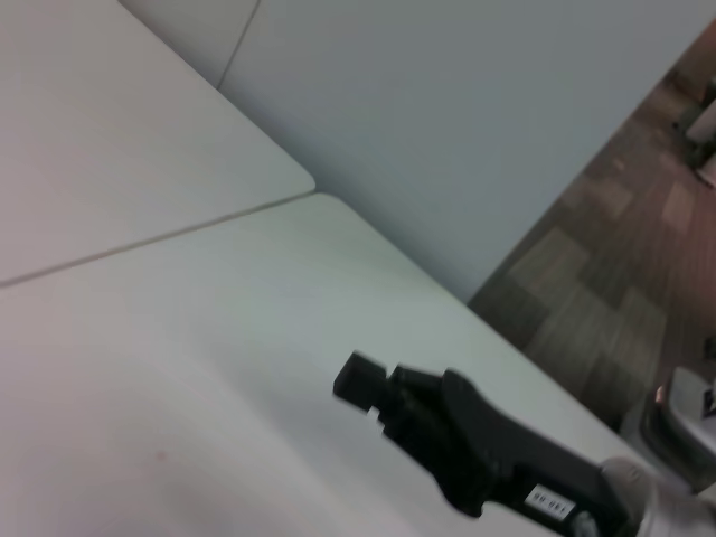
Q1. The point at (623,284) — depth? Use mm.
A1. 3016

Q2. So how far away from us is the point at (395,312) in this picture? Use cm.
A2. 63.2

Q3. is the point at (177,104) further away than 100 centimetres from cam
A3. no

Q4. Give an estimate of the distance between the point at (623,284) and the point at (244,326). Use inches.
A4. 110.8

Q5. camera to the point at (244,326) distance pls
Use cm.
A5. 51.0

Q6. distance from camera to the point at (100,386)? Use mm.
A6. 405

